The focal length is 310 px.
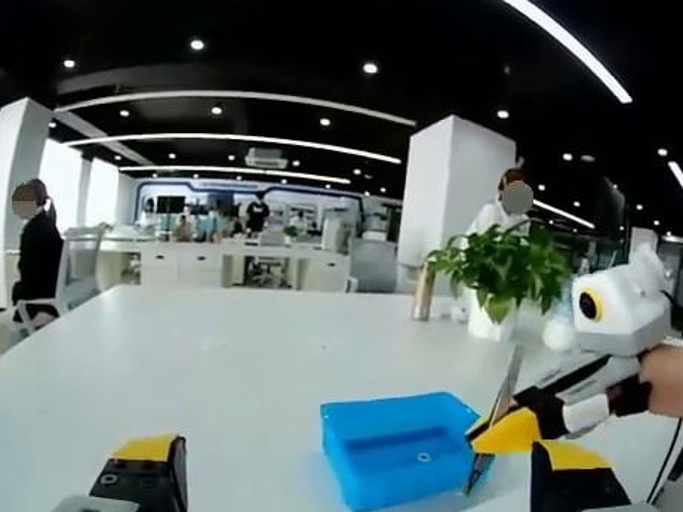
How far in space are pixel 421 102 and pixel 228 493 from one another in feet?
11.612

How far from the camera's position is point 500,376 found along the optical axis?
20.33 inches

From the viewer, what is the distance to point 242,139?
14.981 feet

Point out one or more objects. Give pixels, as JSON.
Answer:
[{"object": "container", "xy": [381, 468]}]

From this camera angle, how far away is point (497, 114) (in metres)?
2.831

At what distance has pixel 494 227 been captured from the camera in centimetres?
77.6

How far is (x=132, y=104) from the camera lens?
3023mm

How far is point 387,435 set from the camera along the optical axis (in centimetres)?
31.9

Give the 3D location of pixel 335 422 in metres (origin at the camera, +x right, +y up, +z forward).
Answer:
(-0.008, -0.178, 0.302)

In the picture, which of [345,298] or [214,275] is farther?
[214,275]

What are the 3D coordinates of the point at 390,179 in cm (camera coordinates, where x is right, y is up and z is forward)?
(78.4, 125.9, 497.6)

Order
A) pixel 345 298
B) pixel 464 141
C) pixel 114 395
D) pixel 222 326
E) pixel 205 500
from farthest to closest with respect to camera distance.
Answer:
pixel 464 141
pixel 345 298
pixel 222 326
pixel 114 395
pixel 205 500

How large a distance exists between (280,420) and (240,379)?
0.125 meters

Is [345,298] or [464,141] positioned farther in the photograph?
[464,141]

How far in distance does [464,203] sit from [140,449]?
3301mm

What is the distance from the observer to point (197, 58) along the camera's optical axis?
2.342m

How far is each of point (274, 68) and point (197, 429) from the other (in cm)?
318.0

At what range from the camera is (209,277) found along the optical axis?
240.1 centimetres
